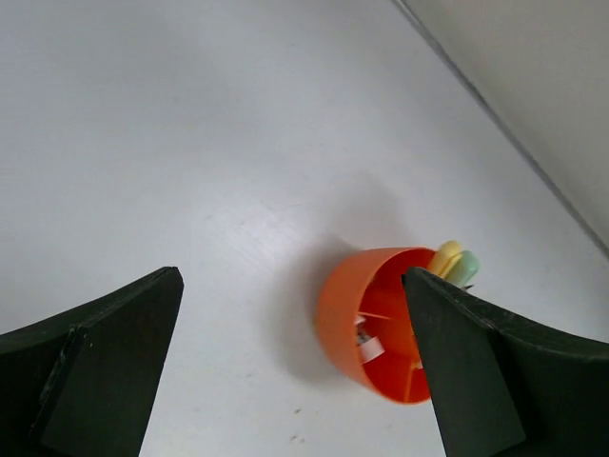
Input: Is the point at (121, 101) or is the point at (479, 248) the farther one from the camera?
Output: point at (479, 248)
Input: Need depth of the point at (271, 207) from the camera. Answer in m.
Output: 0.393
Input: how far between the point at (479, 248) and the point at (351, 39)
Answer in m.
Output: 0.335
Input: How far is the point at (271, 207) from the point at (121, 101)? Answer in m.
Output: 0.170
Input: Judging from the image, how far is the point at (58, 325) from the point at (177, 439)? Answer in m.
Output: 0.308
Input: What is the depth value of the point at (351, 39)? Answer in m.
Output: 0.453
